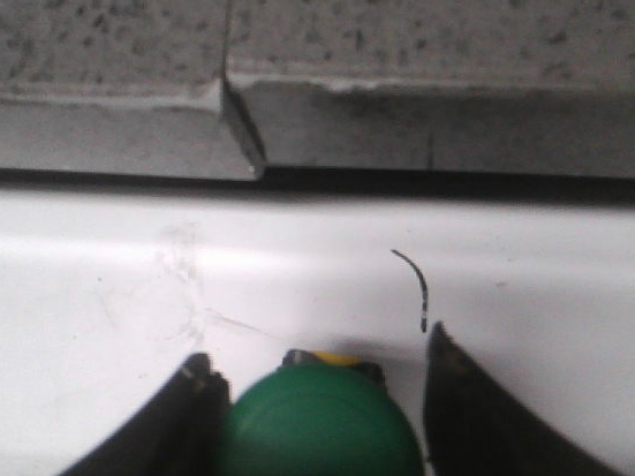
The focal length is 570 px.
In camera coordinates, point [512, 148] has a depth of 122 mm.
Point [30, 199] is at a depth of 200 mm.
The distance separating point [512, 148] and point [101, 452] is roughly 96 mm.
Point [101, 452] appears at a camera distance of 78 mm.
The distance between the camera and point [565, 55] comes out to 96 mm.
The estimated distance from point [611, 307] to point [348, 344] is 82 mm.
Point [496, 292] lies at roughly 181 mm from the camera.
Looking through the camera, point [611, 307] is about 177 mm away.
